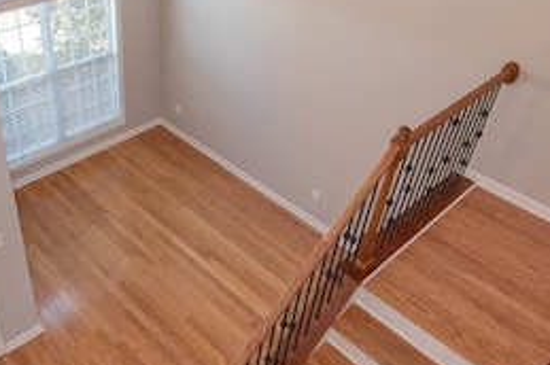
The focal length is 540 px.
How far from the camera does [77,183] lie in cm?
631

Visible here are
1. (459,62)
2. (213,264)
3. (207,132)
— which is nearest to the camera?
(459,62)

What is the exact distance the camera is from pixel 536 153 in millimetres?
4366

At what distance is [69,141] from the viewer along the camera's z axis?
6439 mm

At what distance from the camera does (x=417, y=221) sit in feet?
13.3

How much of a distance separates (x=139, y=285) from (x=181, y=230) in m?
0.90

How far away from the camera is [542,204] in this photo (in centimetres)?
449

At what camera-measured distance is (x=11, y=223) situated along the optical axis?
3779 millimetres

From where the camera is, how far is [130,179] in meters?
6.50

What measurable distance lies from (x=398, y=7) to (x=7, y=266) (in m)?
3.70

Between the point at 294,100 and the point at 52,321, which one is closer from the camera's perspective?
the point at 52,321

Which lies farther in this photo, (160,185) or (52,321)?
(160,185)

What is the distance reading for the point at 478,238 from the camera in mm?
4144

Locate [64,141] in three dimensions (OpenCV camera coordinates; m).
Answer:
(-2.66, -0.52, 6.40)

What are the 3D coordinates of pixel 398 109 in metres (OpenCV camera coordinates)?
(0.99, -0.64, 4.88)

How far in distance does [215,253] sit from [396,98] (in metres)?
2.36

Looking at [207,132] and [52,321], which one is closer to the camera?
[52,321]

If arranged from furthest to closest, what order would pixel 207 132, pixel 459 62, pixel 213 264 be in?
pixel 207 132 > pixel 213 264 > pixel 459 62

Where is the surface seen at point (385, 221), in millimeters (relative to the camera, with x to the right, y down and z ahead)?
(711, 257, 3996)

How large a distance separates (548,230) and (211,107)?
371 cm

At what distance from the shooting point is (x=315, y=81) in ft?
17.5

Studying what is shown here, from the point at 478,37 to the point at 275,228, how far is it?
2.86 m

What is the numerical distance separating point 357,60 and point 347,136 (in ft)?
2.48
